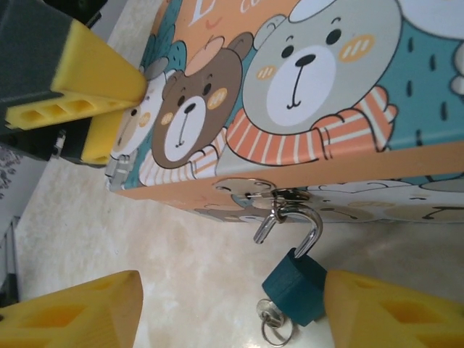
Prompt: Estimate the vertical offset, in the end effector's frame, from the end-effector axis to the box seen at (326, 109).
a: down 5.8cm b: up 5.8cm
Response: b

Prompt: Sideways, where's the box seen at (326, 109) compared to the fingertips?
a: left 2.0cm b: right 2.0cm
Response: b

